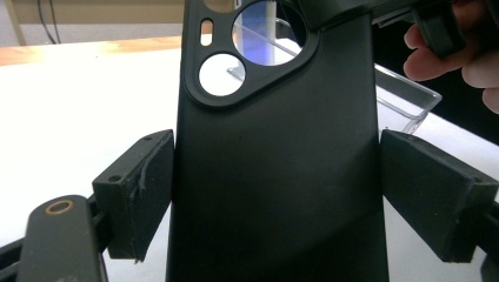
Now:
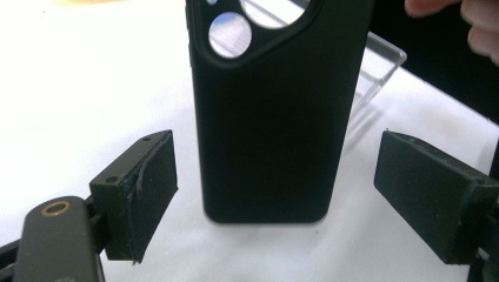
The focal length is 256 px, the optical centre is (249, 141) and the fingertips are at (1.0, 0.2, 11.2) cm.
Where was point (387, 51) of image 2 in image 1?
[421, 91]
